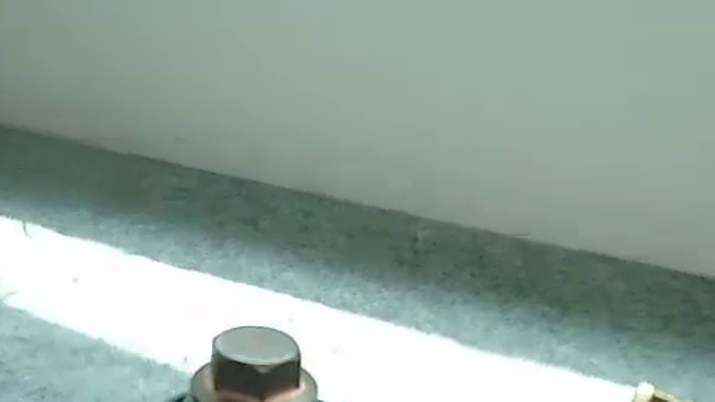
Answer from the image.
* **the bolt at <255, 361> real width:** 15 mm
